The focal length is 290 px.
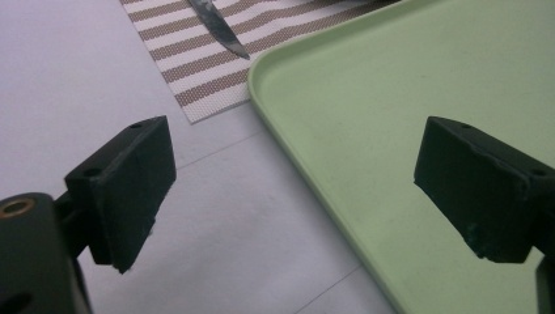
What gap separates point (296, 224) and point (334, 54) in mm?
129

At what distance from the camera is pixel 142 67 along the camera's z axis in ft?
0.627

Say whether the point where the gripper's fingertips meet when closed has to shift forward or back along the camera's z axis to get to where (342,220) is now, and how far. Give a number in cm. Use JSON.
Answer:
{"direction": "forward", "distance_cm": 3.5}

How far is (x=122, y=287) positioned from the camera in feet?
0.420

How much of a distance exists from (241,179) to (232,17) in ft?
0.455

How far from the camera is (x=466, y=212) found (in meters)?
0.076

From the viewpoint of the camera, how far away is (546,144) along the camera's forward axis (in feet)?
0.603

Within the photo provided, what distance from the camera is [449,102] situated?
0.194 meters

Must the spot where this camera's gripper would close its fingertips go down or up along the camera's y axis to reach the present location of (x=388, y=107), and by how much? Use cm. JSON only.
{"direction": "up", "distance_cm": 2.8}

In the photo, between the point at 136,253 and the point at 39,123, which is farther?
the point at 39,123

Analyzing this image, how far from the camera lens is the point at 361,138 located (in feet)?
0.574

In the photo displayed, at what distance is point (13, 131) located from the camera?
0.526ft

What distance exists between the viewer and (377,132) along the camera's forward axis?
0.582 feet

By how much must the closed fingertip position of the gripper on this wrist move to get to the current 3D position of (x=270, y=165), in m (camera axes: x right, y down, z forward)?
(-0.009, 0.009, 0.056)

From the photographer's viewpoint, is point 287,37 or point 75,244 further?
point 287,37

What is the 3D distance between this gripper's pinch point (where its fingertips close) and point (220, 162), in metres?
0.067

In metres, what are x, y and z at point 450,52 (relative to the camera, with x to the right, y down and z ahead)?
(0.134, -0.081, 0.218)

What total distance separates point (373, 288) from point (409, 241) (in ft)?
0.103

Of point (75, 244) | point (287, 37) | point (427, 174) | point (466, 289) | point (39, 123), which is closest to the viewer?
point (75, 244)

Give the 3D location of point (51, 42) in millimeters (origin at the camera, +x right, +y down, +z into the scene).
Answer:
(-156, -79, 195)

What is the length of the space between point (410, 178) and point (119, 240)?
0.150 metres

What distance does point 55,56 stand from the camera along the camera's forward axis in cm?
18.9

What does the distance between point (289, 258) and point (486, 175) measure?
0.314ft

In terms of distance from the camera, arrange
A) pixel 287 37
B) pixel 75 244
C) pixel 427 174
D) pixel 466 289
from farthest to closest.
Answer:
pixel 287 37, pixel 466 289, pixel 427 174, pixel 75 244

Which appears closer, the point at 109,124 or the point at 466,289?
the point at 466,289

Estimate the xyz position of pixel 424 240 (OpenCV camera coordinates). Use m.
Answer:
(0.078, 0.044, 0.149)
